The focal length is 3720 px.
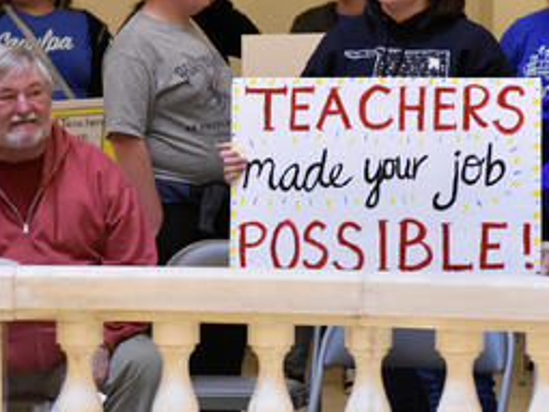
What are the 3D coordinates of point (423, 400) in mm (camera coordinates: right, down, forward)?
(415, 542, 10401)

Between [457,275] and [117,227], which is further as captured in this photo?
[117,227]

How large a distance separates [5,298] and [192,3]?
4057 millimetres

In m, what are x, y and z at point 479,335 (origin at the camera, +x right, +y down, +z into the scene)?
(0.45, 0.28, 8.18)

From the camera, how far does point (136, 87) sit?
11.8 metres

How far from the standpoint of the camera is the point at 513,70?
1101cm

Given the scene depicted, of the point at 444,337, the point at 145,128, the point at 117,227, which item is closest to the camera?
the point at 444,337

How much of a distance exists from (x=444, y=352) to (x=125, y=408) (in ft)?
5.75

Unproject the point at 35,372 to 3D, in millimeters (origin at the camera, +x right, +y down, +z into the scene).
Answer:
(-626, 435, 9776)

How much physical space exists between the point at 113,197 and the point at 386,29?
36.7 inches

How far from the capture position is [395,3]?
1025 cm

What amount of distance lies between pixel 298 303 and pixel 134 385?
1.61m

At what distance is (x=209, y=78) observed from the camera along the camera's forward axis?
39.2ft

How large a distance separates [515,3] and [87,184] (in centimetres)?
866

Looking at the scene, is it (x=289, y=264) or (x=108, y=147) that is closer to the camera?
(x=289, y=264)

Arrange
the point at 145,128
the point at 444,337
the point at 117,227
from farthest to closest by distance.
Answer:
the point at 145,128 > the point at 117,227 > the point at 444,337

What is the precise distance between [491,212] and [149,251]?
1.12 metres

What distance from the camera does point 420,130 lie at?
952 centimetres

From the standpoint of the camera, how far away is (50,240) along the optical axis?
393 inches

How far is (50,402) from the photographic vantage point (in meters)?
9.77

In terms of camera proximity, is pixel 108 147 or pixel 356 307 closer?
pixel 356 307

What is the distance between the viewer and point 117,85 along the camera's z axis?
38.6 feet

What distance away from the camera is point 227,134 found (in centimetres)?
1208
